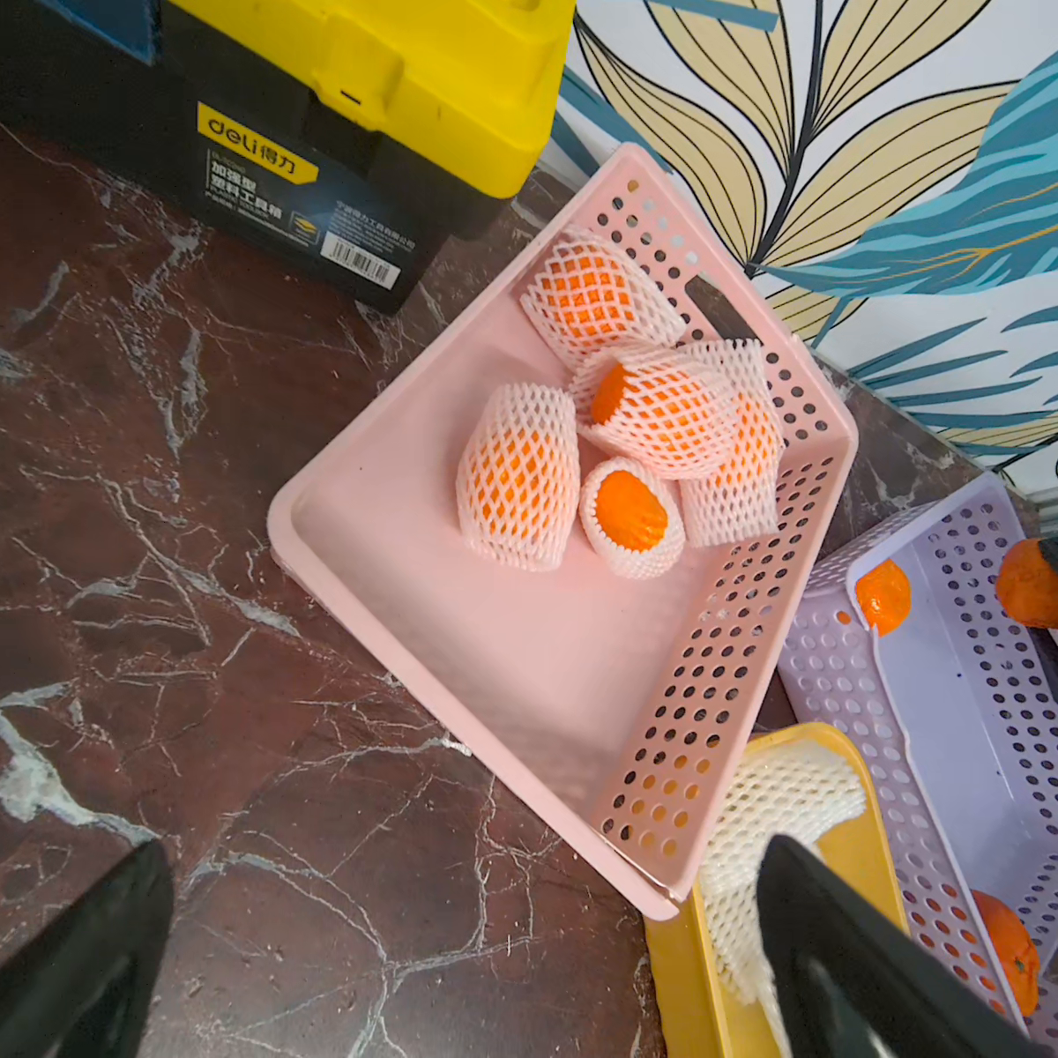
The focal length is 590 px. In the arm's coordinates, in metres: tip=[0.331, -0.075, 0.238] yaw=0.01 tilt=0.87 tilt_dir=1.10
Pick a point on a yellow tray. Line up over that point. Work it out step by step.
Yellow tray: at (697, 1023)
Going straight down, the gripper lands at: (241, 759)
Gap right in the image ≈ 0.233 m
Gap up in the image ≈ -0.127 m
Image right, in the arm's axes = (cos(yaw), sin(yaw)) = (cos(0.01), sin(0.01)) = (1.000, 0.010)
Image up, in the arm's axes = (-sin(yaw), cos(yaw)) = (-0.010, 1.000)
Move = gap right × image right + gap up × image up = 0.233 × (1.000, 0.010) + (-0.127) × (-0.010, 1.000) = (0.234, -0.125) m
New position = tip + move = (0.331, -0.075) + (0.234, -0.125) = (0.565, -0.200) m
Distance to move = √(0.234² + (-0.125)²) = 0.265 m
Lined up before the move (within 0.02 m)? 0.265 ≥ 0.02, so no
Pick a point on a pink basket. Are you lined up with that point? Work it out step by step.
Pink basket: at (598, 681)
Going straight down, the gripper lands at: (241, 759)
Gap right in the image ≈ 0.211 m
Gap up in the image ≈ 0.037 m
Image right, in the arm's axes = (cos(yaw), sin(yaw)) = (cos(0.01), sin(0.01)) = (1.000, 0.010)
Image up, in the arm's axes = (-sin(yaw), cos(yaw)) = (-0.010, 1.000)
Move = gap right × image right + gap up × image up = 0.211 × (1.000, 0.010) + 0.037 × (-0.010, 1.000) = (0.211, 0.039) m
New position = tip + move = (0.331, -0.075) + (0.211, 0.039) = (0.542, -0.036) m
Distance to move = √(0.211² + 0.039²) = 0.215 m
Lined up (within 0.02 m)? 0.215 ≥ 0.02, so no
